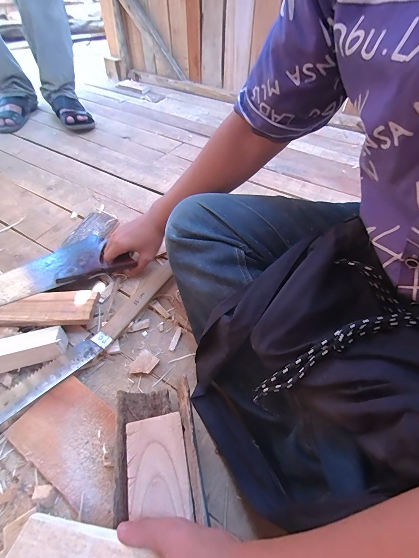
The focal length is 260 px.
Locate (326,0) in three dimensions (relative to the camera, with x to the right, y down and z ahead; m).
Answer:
(0.094, -0.224, 0.211)

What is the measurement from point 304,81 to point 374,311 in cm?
25.6

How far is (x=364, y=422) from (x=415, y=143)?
8.32 inches

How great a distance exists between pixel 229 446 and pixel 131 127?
1.03 metres

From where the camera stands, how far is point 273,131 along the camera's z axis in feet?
1.10

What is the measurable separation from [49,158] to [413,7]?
2.958 ft

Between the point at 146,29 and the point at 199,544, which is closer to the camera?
the point at 199,544

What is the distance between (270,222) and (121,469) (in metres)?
0.33

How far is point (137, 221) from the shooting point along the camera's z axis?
468 millimetres

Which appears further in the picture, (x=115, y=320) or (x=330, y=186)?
(x=330, y=186)

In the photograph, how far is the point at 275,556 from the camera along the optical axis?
0.18m

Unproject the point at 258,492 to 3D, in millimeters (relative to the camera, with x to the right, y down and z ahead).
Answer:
(56, 245, 301)

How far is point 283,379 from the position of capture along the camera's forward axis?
263mm

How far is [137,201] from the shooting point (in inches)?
26.62

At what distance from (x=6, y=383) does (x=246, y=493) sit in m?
0.35

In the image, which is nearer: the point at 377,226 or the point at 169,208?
the point at 377,226

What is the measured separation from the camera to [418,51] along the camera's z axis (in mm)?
155

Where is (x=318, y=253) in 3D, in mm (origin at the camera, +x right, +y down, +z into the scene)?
(124, -28, 298)

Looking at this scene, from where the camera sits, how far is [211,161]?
1.317 ft

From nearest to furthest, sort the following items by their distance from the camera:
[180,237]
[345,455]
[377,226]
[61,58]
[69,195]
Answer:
[345,455]
[377,226]
[180,237]
[69,195]
[61,58]

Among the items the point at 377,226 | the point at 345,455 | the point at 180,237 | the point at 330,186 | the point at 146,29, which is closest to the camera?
the point at 345,455

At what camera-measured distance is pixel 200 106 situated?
112.0 centimetres

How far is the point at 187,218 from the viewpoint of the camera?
1.151 feet
